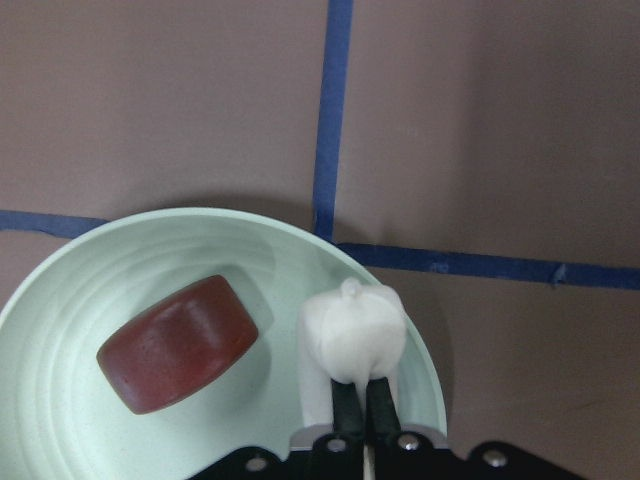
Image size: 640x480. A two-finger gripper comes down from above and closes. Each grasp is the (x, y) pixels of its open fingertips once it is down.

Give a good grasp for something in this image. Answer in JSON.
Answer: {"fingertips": [[141, 276], [222, 385]]}

